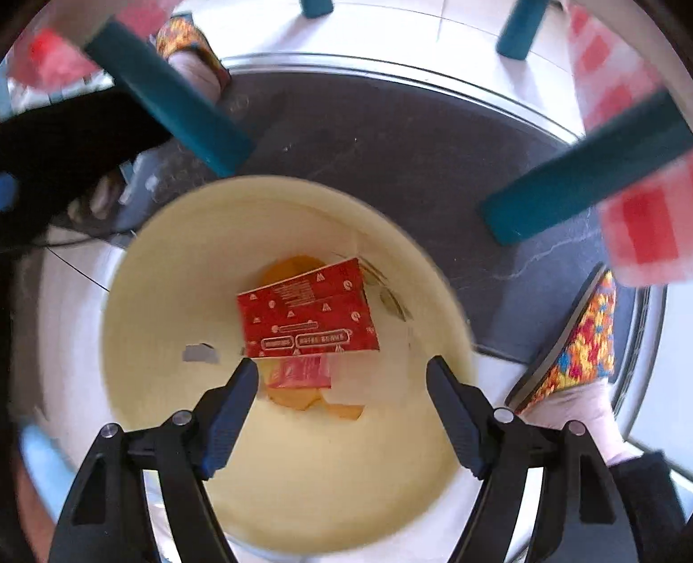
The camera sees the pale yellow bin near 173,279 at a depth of 0.17 m.
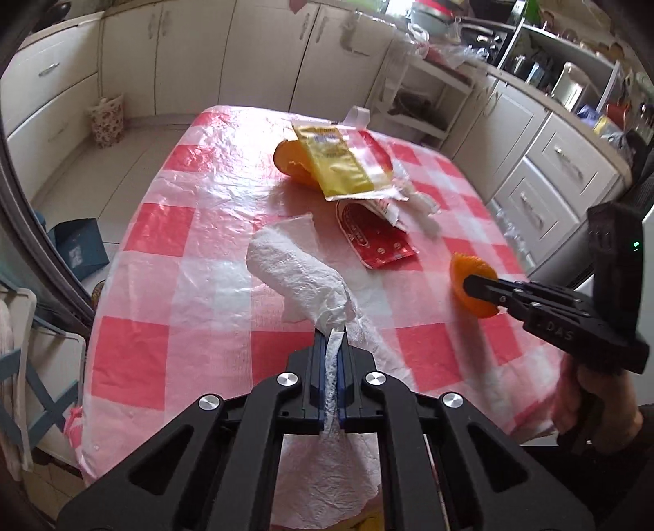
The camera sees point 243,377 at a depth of 0.13 m.
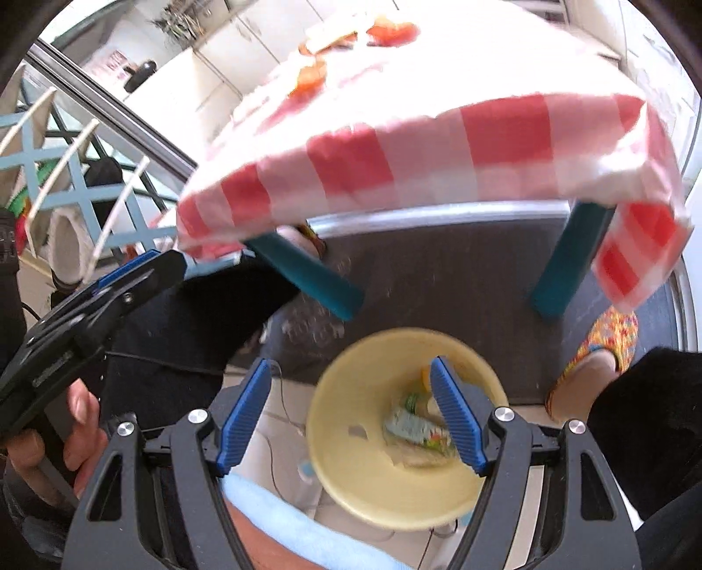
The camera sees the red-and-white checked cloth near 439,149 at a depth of 0.14 m.
